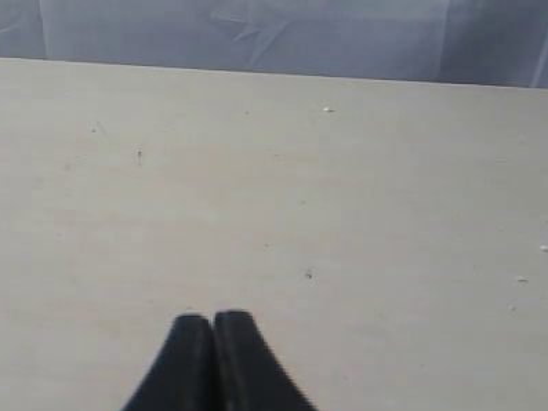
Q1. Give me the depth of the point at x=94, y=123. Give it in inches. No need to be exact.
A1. 22 inches

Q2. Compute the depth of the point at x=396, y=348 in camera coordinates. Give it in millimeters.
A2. 377 millimeters

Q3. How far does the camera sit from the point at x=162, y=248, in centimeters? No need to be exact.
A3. 43 centimeters

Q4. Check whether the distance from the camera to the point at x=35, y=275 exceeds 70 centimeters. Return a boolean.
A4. False

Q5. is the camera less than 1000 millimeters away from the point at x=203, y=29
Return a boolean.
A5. True

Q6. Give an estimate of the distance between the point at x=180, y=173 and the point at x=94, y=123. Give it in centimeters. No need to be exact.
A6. 11 centimeters

